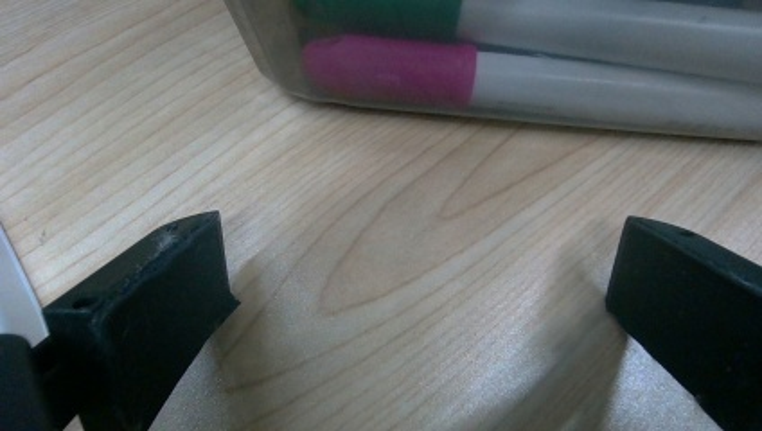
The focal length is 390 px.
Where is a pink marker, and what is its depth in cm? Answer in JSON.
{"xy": [365, 69], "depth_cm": 10.5}
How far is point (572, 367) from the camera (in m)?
0.093
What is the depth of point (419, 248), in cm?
10.4
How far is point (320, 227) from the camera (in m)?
0.106
